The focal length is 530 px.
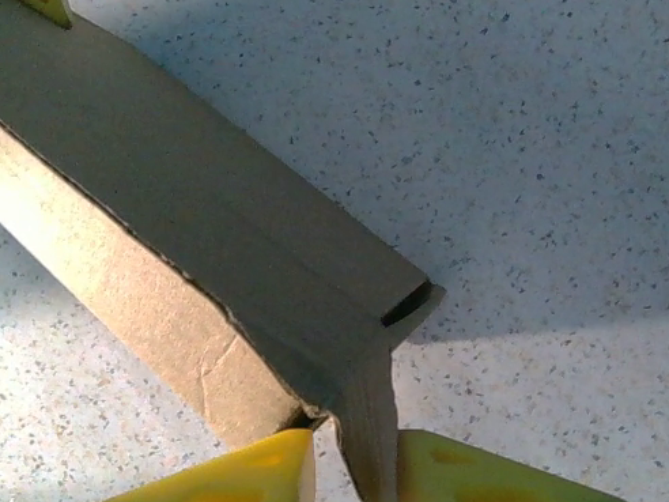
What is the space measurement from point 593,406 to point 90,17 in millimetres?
326

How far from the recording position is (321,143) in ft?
0.875

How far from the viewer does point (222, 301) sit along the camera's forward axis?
0.110 metres

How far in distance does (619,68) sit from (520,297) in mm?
117

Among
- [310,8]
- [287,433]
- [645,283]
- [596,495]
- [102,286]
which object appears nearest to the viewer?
[596,495]

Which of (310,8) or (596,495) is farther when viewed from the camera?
(310,8)

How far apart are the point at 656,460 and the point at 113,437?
258mm

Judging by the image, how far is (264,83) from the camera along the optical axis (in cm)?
27.5

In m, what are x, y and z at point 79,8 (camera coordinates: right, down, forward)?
(-0.141, -0.134, 0.297)

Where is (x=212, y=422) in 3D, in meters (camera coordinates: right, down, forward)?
(-0.027, 0.037, 0.116)

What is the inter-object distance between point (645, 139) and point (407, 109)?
0.363 feet

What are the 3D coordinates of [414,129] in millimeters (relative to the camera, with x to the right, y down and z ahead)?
(39, -59, 259)

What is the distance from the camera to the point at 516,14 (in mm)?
256

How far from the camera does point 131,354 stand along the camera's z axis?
0.274 metres

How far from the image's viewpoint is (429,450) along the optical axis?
79mm

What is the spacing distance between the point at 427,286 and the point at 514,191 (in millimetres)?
61

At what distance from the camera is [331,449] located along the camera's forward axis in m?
0.253

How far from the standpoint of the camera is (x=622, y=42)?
0.807ft

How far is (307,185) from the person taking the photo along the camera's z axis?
25.9 centimetres

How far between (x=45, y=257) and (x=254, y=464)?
8.2cm

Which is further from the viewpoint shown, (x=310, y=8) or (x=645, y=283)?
(x=310, y=8)

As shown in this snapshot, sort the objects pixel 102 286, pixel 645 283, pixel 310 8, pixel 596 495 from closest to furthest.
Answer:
pixel 596 495, pixel 102 286, pixel 645 283, pixel 310 8
